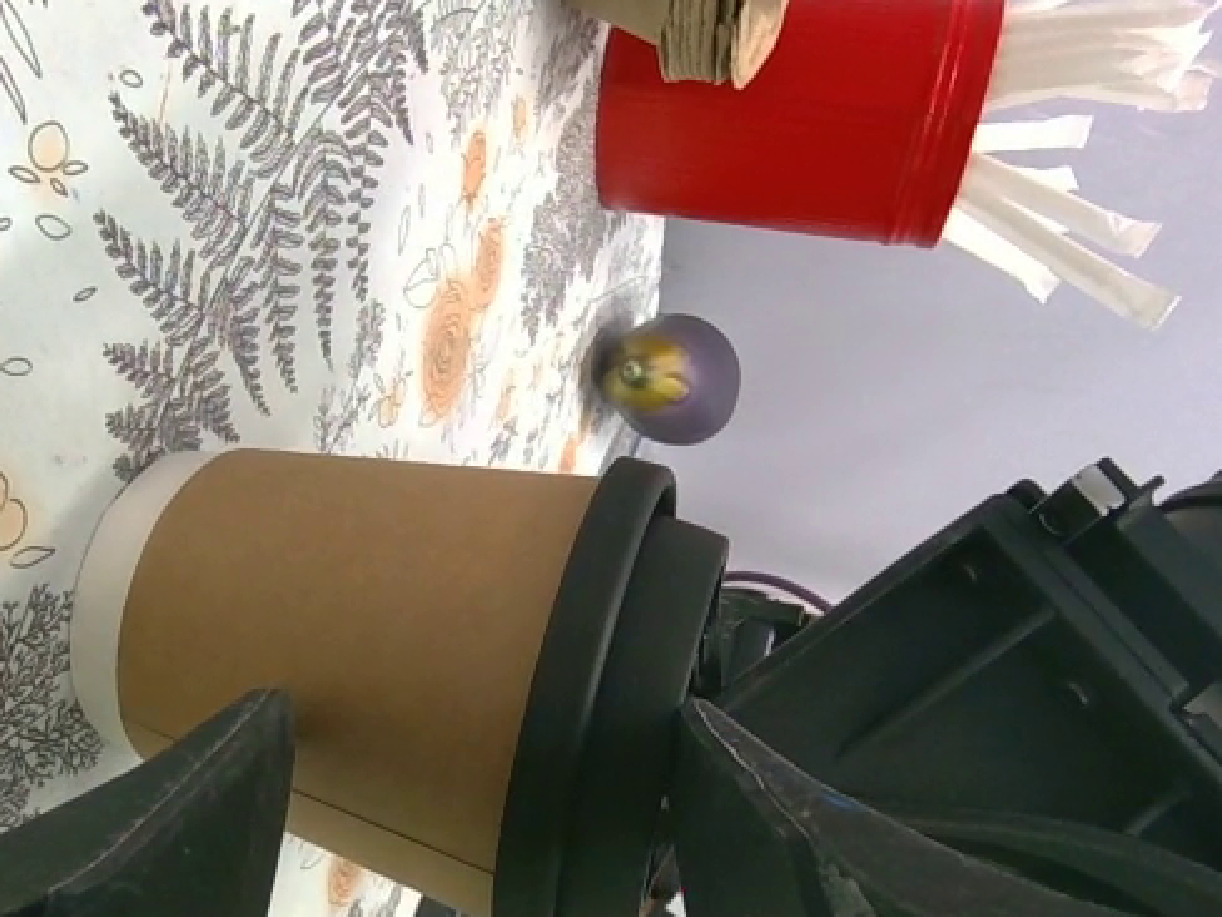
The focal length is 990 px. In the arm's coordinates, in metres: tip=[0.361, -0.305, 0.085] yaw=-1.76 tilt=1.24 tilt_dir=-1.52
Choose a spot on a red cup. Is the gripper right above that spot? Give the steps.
Red cup: pixel (847, 136)
Going straight down, the gripper lands at: (275, 663)
Gap right in the picture ≈ 0.358 m
Gap up in the picture ≈ 0.012 m
Picture right, in the arm's axes = (cos(yaw), sin(yaw)) = (cos(-1.76), sin(-1.76)) = (-0.188, -0.982)
Picture up, in the arm's axes = (-sin(yaw), cos(yaw)) = (0.982, -0.188)
Move = gap right · picture right + gap up · picture up = 0.358 · (-0.188, -0.982) + 0.012 · (0.982, -0.188) = (-0.056, -0.354) m
New position = tip + move = (0.361, -0.305) + (-0.056, -0.354) = (0.305, -0.659) m
Distance to move = √((-0.056)² + (-0.354)²) = 0.358 m
Lined up (within 0.02 m)? 0.358 ≥ 0.02, so no
